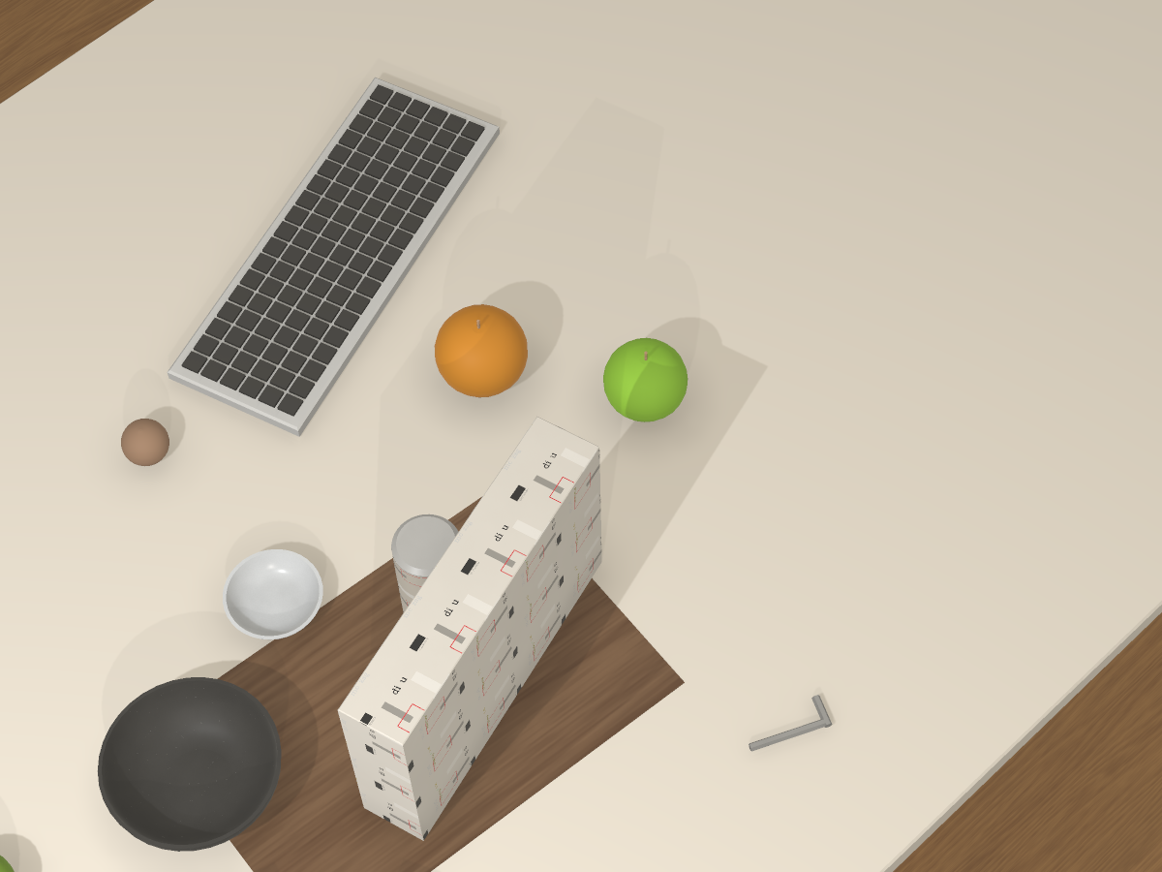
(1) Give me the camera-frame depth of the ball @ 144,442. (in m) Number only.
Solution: 1.88
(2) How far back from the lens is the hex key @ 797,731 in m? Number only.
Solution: 1.78
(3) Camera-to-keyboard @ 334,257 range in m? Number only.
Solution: 2.00
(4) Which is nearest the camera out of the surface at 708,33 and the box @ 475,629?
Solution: box @ 475,629
